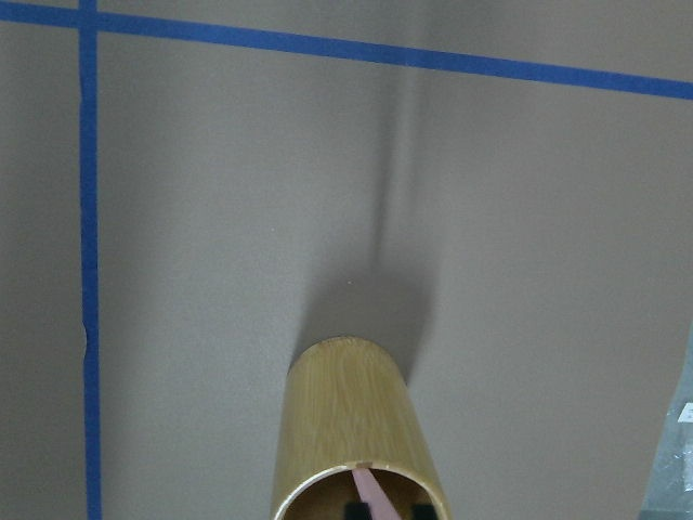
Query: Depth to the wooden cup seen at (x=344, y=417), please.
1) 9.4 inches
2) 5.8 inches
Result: 1
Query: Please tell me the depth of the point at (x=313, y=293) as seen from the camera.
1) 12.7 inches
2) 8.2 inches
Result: 1
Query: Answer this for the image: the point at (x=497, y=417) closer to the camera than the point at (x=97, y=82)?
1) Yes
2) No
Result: 2
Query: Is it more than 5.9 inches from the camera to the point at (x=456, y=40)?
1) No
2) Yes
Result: 2
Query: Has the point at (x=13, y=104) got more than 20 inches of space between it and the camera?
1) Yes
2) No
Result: 2
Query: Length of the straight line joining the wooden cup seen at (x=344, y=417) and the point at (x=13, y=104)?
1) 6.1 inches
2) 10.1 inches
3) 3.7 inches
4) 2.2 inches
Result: 2
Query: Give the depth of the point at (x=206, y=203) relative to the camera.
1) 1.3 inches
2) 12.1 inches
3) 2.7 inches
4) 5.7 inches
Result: 2
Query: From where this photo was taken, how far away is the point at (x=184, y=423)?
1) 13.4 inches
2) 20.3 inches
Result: 1
